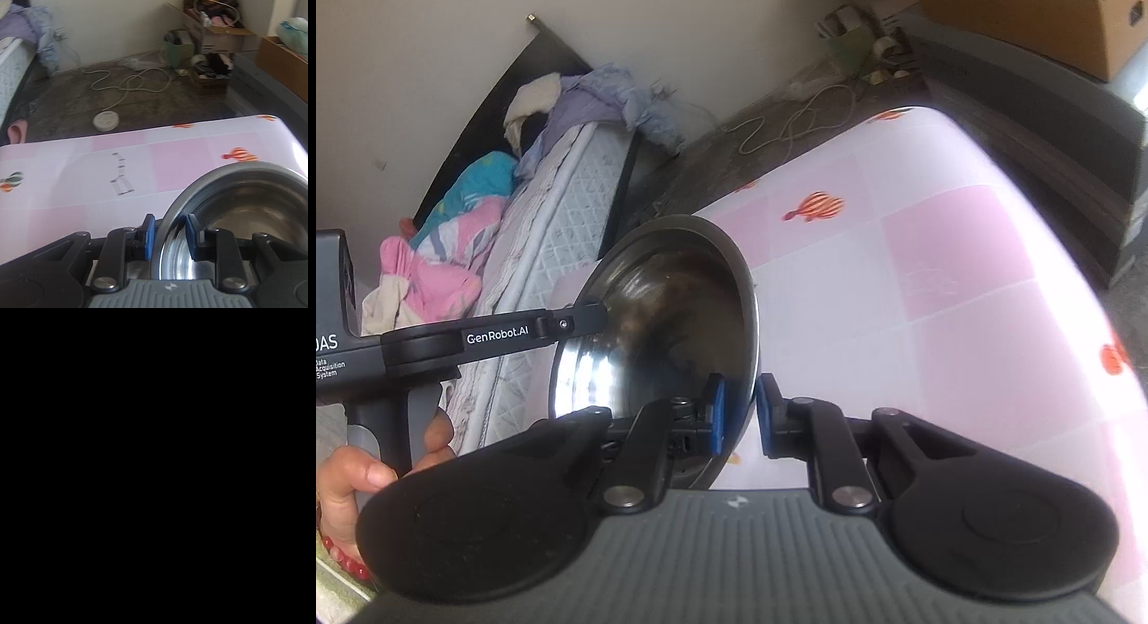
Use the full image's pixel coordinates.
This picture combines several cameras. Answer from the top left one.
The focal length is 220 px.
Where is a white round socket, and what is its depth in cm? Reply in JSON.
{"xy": [106, 120], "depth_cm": 104.6}
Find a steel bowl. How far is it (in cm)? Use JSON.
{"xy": [264, 211], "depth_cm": 16.9}
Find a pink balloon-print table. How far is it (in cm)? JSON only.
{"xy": [74, 194], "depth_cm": 30.2}
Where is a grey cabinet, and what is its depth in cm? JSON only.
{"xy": [285, 97], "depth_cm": 64.6}
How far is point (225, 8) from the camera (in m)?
1.04
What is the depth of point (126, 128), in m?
1.02
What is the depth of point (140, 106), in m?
1.12
